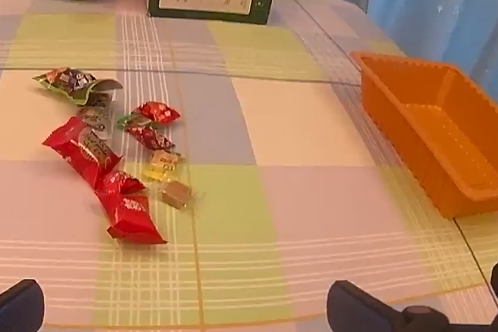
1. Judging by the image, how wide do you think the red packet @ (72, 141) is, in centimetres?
About 3.5 centimetres across.
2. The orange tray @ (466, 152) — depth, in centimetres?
Depth: 51.5 centimetres.
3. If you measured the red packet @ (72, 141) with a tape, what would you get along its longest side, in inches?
Maybe 2.5 inches.
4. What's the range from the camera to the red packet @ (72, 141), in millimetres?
About 374 millimetres.
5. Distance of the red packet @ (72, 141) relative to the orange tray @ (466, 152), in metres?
About 0.505 metres, straight-line.
